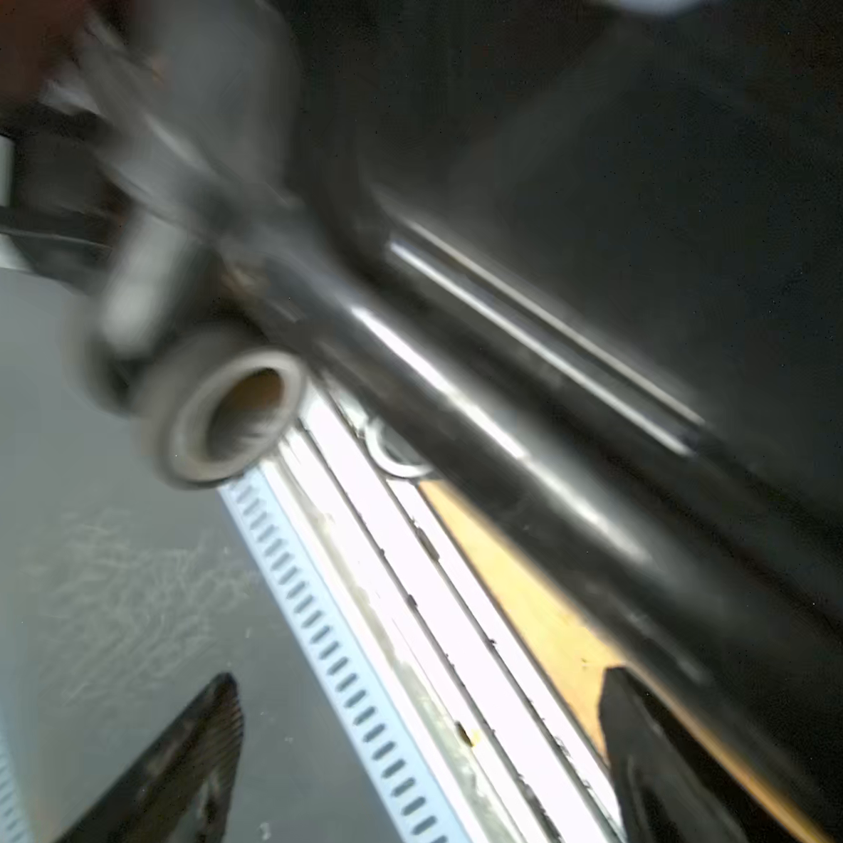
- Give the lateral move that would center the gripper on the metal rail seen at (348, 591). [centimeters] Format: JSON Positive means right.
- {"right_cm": -3.9}
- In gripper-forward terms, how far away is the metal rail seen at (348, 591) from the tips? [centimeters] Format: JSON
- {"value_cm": 17.5}
